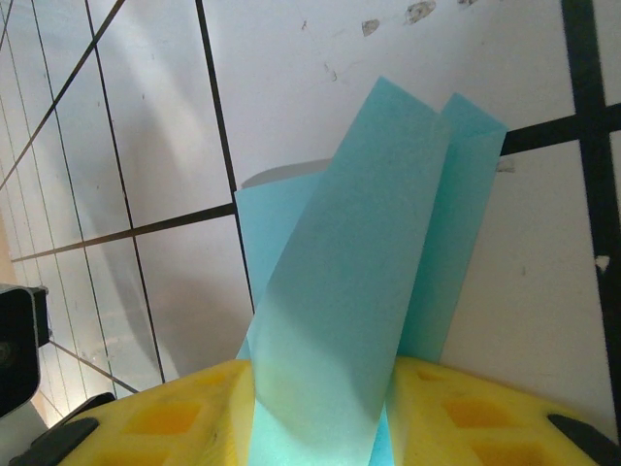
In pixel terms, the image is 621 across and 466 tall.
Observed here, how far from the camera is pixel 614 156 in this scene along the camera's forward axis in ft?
0.190

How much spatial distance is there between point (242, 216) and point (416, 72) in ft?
0.235

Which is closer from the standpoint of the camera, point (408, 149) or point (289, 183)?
point (408, 149)

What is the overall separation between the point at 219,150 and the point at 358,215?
0.070 m

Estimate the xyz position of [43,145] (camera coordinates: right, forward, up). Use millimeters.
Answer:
(-217, 309, 75)

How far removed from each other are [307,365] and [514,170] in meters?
0.060

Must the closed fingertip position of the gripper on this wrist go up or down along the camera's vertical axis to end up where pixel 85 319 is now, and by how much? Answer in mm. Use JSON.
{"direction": "down", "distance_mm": 32}

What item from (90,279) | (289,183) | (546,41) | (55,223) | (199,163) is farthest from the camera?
(55,223)

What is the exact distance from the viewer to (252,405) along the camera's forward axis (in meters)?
0.091

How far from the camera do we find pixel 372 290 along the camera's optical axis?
8.2 centimetres

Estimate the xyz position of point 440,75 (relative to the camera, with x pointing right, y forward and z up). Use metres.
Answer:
(0.025, 0.074, 0.032)

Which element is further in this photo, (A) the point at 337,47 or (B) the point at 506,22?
(A) the point at 337,47

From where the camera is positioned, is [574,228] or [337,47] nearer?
[574,228]

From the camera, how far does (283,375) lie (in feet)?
0.298

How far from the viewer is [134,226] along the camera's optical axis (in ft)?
0.652

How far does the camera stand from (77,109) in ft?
0.768

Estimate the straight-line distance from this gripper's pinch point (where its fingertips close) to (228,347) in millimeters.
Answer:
68

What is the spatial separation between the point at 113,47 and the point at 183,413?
179 millimetres

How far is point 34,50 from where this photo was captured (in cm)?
28.0

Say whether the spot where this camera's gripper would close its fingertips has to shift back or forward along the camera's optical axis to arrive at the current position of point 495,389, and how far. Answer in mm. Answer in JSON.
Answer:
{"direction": "back", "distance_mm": 21}

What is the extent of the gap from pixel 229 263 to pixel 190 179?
3.8 cm

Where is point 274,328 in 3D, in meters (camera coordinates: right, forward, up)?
(-0.008, 0.090, -0.021)

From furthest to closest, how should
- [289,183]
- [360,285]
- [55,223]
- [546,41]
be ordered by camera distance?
[55,223] → [289,183] → [360,285] → [546,41]

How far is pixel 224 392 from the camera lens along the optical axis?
7.3 cm

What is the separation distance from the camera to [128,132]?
18.5 centimetres

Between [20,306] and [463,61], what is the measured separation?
0.153 m

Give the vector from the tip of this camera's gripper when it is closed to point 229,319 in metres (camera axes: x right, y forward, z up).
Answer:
(-0.033, 0.053, 0.003)
